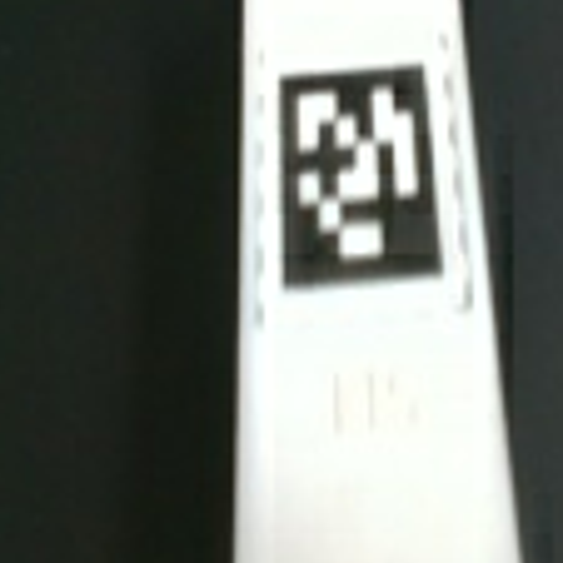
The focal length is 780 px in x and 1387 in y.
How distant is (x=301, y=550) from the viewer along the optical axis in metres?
0.084

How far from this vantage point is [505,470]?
0.086 m

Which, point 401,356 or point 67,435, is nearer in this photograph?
point 401,356

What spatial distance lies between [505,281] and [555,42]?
0.033 meters

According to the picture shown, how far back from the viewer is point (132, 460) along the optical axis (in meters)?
0.125

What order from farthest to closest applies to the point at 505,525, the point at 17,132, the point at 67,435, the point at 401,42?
the point at 17,132
the point at 67,435
the point at 401,42
the point at 505,525

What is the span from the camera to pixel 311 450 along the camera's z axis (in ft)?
0.289

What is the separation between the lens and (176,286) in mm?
134

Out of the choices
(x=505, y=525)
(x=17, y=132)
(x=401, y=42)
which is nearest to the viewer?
(x=505, y=525)

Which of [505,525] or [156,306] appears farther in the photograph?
[156,306]

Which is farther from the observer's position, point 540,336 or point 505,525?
point 540,336

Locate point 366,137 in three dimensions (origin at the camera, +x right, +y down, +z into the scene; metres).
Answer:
(0.011, -0.011, 0.101)

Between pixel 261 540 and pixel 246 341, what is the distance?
1.5 cm

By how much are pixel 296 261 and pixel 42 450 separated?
0.052 m

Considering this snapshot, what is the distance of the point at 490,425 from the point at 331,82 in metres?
0.034

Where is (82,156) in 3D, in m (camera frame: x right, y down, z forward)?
(-0.035, -0.013, 0.144)

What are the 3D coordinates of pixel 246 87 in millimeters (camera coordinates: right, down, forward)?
(-5, -15, 106)

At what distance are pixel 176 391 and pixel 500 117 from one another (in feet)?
0.208

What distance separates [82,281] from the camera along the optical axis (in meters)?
0.136

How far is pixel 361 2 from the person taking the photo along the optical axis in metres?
0.109

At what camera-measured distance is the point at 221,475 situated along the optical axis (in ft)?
0.403

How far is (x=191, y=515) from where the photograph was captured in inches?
4.77
